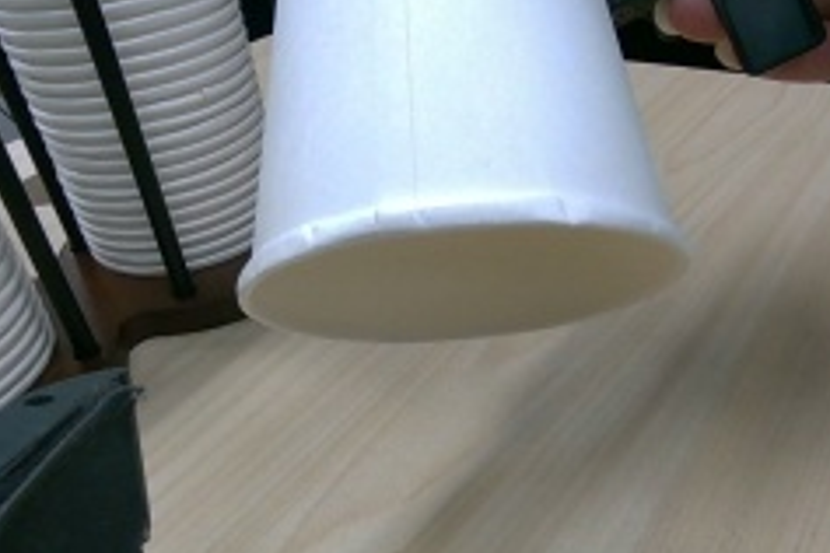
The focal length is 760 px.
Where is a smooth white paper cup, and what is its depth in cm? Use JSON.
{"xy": [467, 215], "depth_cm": 10.4}
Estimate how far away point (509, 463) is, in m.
0.198
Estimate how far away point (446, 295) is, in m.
0.132
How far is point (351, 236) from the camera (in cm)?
10.7
